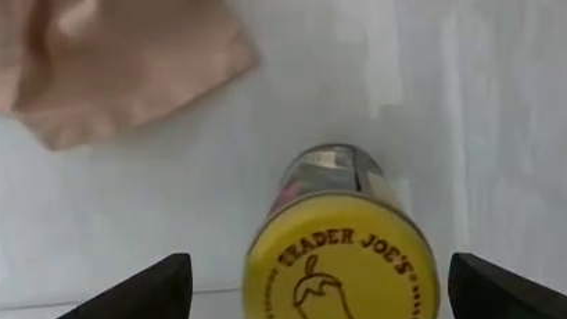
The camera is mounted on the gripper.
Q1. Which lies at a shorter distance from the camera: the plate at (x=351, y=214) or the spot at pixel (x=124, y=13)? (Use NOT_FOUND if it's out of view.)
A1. NOT_FOUND

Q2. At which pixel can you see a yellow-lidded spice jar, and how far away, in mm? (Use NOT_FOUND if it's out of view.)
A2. (x=344, y=290), 110 mm

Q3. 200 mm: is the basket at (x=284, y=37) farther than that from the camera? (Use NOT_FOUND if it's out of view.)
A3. NOT_FOUND

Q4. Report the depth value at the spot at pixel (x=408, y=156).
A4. 211 mm or so.

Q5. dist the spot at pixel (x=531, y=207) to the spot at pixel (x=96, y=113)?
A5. Best guess: 203 mm.

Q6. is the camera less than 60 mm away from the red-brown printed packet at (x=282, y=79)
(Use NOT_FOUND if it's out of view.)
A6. NOT_FOUND

